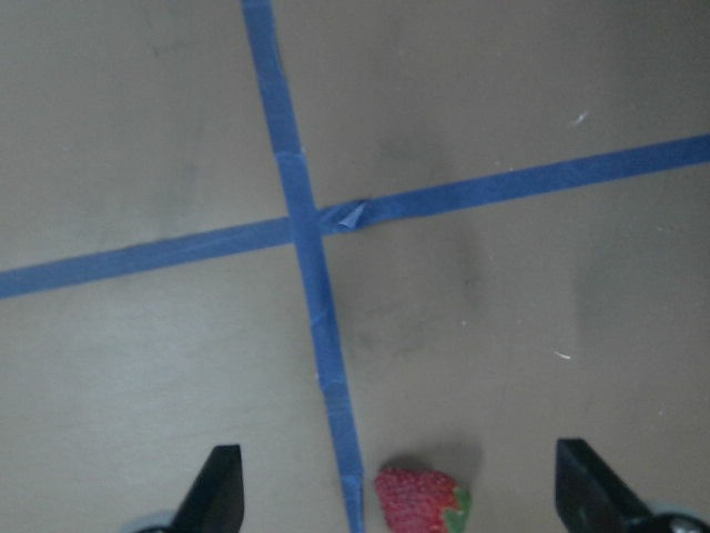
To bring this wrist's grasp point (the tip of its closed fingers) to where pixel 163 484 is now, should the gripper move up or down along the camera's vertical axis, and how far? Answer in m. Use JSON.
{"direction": "down", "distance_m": 0.029}

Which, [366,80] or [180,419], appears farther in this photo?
[180,419]

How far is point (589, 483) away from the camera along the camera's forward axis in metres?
0.124

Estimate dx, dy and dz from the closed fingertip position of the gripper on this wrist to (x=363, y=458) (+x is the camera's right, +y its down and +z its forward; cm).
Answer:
(-1.0, 1.8, 4.5)

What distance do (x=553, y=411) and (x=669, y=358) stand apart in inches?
1.94

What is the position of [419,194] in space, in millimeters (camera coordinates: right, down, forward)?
(23, -26, 185)

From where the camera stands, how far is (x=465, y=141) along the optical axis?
0.182 meters

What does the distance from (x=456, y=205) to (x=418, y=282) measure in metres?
0.031

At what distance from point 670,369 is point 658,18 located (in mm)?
129

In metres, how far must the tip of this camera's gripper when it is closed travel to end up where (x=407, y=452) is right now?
0.048

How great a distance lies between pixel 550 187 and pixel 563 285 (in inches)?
1.47

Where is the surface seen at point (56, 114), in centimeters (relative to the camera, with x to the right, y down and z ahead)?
(-10.4, -5.3, 17.7)

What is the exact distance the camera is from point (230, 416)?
20.0cm

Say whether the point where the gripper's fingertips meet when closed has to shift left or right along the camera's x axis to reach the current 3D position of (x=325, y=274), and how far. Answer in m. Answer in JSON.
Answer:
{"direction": "left", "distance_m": 0.024}

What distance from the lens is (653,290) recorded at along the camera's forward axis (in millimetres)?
194

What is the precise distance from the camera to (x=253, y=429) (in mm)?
202

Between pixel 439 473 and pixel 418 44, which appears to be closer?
pixel 418 44

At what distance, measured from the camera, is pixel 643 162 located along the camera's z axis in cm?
18.5

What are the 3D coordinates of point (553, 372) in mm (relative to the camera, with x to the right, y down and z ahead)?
(76, 40, 200)

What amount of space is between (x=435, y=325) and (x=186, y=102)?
11.9 cm

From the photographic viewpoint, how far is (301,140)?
0.181m

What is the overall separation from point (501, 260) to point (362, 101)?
7.6cm

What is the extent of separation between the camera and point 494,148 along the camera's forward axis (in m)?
0.183

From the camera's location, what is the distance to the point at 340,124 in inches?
7.08
